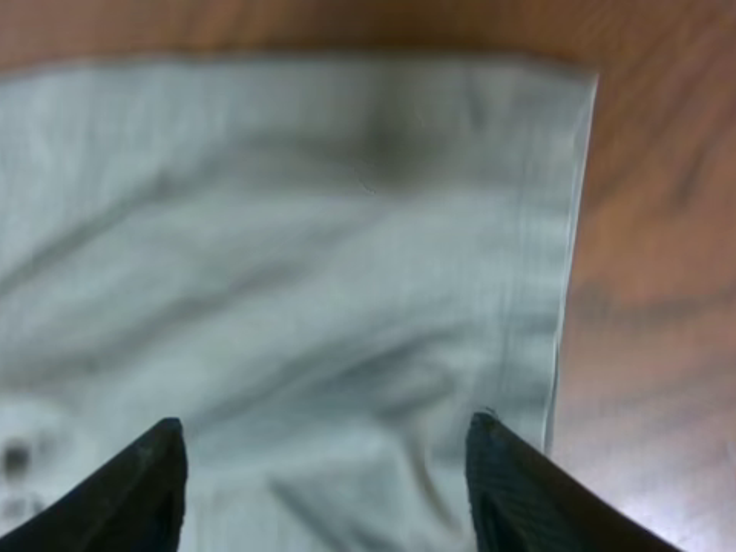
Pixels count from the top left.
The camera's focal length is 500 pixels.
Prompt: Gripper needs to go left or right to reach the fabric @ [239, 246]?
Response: left

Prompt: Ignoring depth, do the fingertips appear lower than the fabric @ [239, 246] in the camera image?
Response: yes

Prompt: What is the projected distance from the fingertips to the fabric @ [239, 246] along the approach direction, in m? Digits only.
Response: 0.163

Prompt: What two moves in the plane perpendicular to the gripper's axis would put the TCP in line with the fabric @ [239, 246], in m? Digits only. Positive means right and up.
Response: [-0.043, -0.021]

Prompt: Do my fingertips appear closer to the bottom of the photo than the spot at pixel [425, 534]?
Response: no

